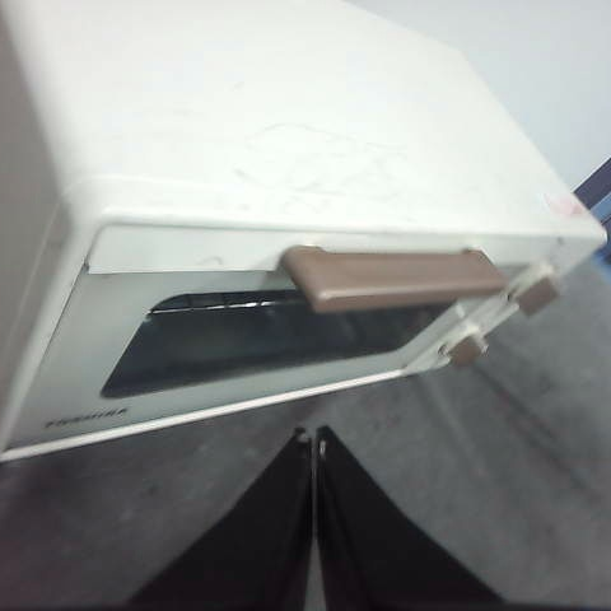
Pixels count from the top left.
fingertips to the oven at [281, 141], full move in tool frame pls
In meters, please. Left 0.015 meters, up 0.051 meters, forward 0.143 meters.
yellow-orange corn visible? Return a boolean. False
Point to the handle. [395, 275]
